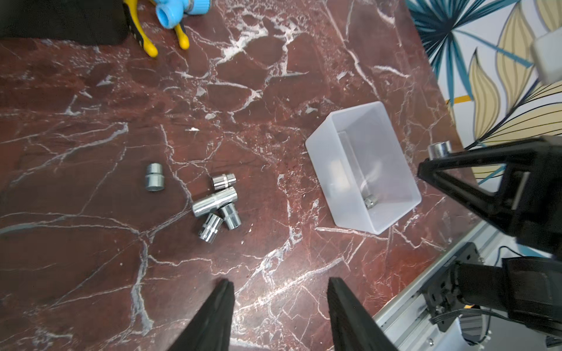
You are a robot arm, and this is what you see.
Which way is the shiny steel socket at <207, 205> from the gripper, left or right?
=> left
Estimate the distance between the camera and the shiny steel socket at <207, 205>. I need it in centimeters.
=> 20.8
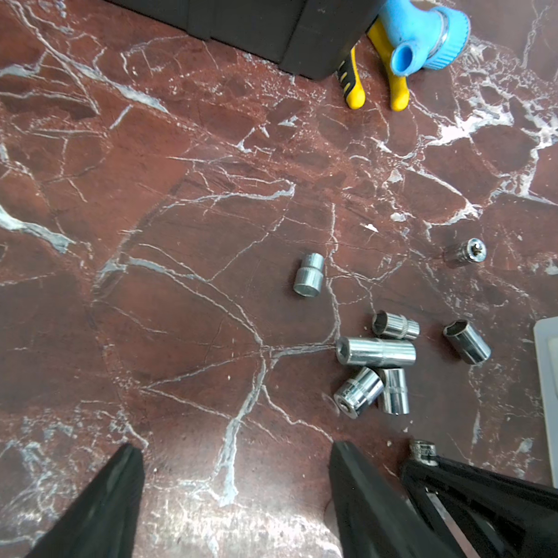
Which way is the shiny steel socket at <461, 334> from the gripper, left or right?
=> right
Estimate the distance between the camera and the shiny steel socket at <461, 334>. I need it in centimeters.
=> 21.4
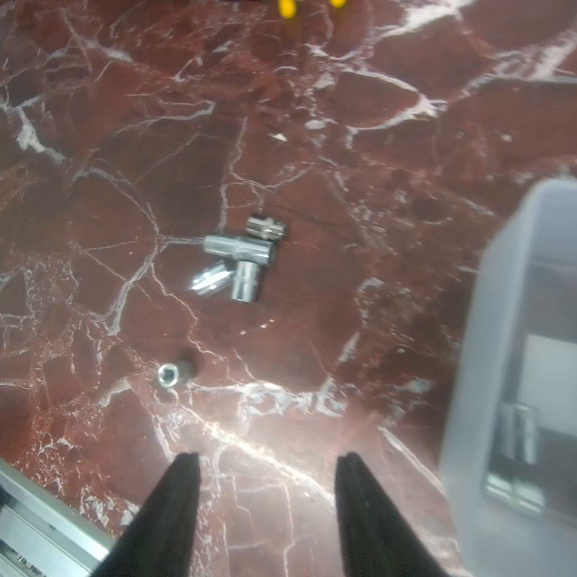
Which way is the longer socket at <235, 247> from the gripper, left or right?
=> left
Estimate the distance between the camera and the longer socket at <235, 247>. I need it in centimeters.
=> 22.2
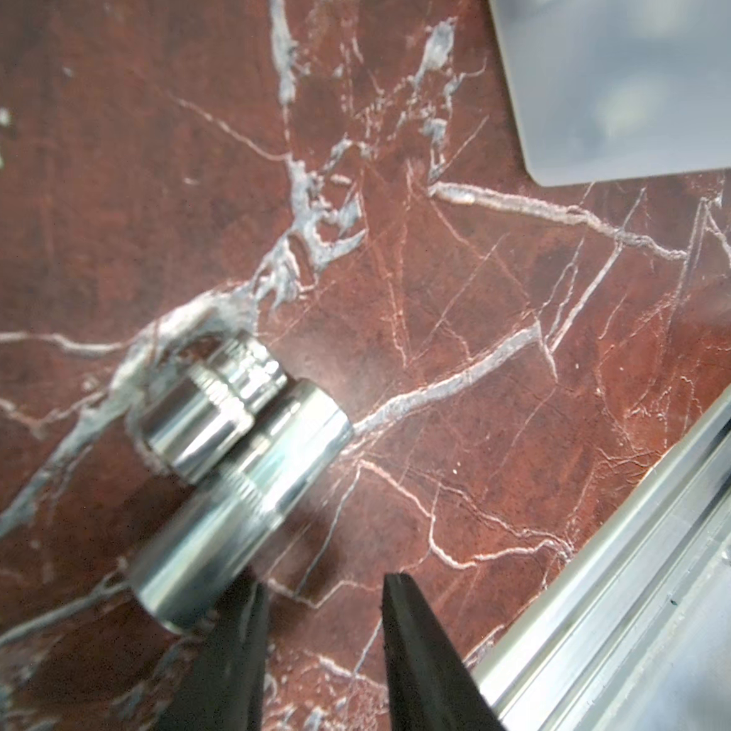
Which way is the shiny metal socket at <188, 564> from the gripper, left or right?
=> left
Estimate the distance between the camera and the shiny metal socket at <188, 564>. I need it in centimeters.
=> 7.7
